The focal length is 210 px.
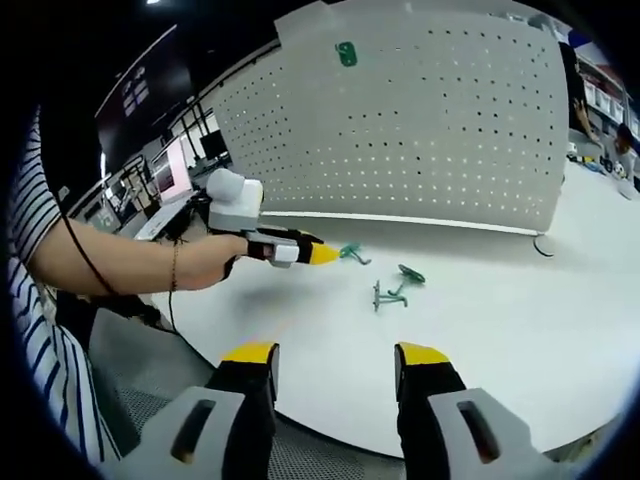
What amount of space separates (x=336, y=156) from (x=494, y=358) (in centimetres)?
39.4

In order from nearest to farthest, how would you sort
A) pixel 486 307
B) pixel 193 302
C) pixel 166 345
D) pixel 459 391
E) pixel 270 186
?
pixel 459 391
pixel 486 307
pixel 166 345
pixel 193 302
pixel 270 186

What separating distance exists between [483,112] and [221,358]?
52.2cm

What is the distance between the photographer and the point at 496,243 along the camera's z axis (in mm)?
282

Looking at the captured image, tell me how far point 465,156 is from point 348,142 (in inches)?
7.73

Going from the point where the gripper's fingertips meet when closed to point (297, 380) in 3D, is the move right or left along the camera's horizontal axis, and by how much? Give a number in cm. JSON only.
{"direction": "left", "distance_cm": 5.3}

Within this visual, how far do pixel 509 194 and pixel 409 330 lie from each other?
0.899ft

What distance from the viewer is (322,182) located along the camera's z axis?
41.7 centimetres

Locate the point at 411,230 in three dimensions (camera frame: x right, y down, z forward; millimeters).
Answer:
(143, -28, 365)

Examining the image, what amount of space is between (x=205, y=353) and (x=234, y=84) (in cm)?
52.5

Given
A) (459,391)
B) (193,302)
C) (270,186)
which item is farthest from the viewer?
(270,186)

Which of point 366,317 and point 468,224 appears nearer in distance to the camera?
point 366,317

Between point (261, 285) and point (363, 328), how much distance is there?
19.8 cm

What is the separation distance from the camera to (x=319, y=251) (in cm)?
29.4

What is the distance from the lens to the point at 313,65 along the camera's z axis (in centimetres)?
25.2

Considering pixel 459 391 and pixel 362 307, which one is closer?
pixel 459 391

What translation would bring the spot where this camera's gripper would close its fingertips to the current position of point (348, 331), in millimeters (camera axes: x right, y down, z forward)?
(9, 52, 121)

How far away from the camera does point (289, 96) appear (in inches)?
12.18

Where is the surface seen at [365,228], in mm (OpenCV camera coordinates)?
(64, -34, 405)

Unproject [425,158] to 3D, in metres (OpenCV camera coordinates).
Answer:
(0.147, -0.139, 0.293)

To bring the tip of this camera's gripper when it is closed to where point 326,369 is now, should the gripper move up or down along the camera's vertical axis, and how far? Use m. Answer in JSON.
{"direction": "down", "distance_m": 0.087}

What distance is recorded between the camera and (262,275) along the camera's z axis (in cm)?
37.4

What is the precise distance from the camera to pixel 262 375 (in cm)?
6.8

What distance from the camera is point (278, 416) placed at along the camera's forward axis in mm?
181

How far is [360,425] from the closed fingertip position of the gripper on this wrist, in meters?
0.129

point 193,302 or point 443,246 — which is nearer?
point 443,246

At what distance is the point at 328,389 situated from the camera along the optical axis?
194 mm
